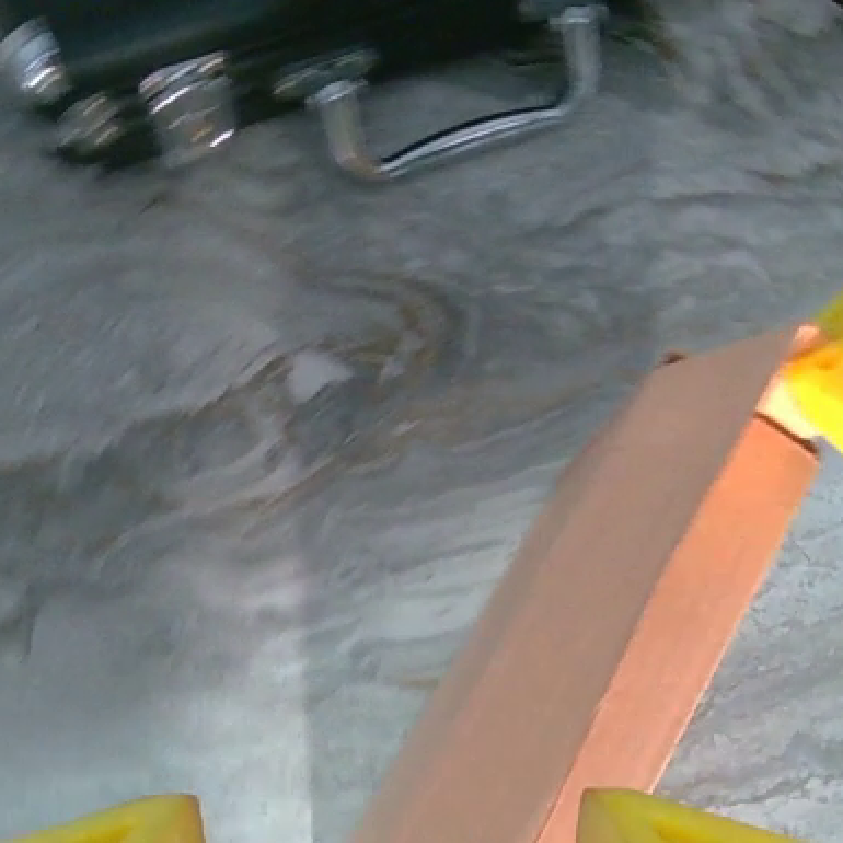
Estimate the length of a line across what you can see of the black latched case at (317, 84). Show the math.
True span ≈ 20.7 cm
Endpoints: (12, 84), (596, 84)
Apparent span = 596 − 12 = 584 px
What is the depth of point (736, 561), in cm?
18.0
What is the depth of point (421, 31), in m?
0.305
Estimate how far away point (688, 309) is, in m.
0.315
